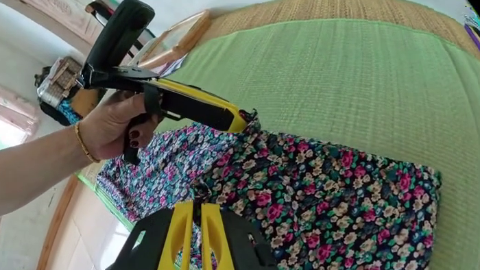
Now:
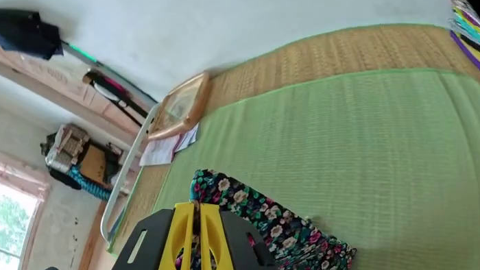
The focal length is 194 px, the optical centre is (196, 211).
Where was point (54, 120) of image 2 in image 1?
[52, 53]
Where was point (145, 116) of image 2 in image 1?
[139, 48]
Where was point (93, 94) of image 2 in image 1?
[95, 27]
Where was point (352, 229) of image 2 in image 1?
[321, 134]
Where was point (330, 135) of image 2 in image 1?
[311, 57]
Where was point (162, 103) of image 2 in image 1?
[160, 37]
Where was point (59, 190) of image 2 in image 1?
[47, 125]
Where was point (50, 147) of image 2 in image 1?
[44, 78]
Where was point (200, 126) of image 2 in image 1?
[188, 54]
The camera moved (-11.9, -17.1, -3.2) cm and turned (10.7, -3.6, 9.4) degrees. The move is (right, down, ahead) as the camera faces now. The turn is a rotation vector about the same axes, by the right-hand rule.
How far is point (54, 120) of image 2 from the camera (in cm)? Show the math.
Match in image 1: (52, 53)
Lens distortion: too large to triangulate
Depth: about 222.9 cm
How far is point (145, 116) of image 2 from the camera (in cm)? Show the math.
Match in image 1: (139, 48)
Lens distortion: too large to triangulate
Depth: about 147.7 cm
